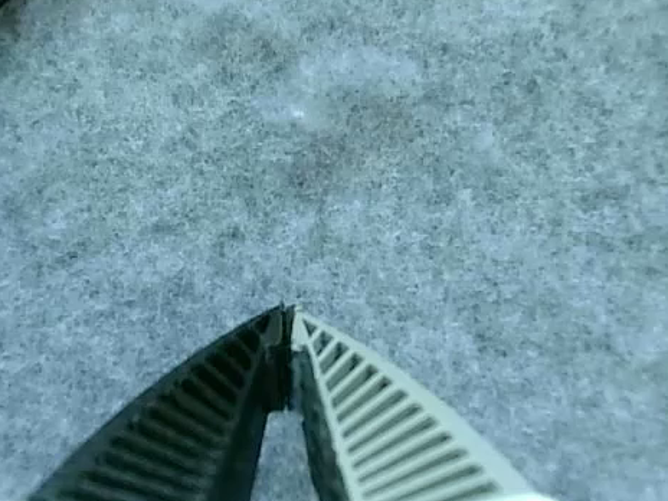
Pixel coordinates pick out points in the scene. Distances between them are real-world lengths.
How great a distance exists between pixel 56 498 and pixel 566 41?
0.390ft

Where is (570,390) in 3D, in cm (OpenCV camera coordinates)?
(4.6, 2.7, 12.8)

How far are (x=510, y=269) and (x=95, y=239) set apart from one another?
86mm

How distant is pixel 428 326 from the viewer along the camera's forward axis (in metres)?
0.131

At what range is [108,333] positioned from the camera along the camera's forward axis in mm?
137

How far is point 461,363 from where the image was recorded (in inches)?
5.11

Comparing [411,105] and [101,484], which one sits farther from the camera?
[411,105]

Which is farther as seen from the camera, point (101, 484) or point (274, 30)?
point (274, 30)

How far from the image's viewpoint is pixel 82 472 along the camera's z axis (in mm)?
85

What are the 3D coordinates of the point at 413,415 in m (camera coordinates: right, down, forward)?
(0.012, 0.024, 0.095)

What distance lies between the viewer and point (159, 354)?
0.136 metres

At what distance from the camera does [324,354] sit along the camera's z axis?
4.34 inches

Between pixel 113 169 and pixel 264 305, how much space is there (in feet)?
0.143

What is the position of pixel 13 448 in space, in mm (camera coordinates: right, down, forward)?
(-68, 42, 138)

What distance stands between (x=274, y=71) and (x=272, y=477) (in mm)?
83

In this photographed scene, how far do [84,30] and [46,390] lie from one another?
77 millimetres

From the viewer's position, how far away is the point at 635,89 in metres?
0.129

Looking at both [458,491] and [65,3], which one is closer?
[458,491]

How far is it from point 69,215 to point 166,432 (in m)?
0.065

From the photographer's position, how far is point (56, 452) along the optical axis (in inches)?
5.41

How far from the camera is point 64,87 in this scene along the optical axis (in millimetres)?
139
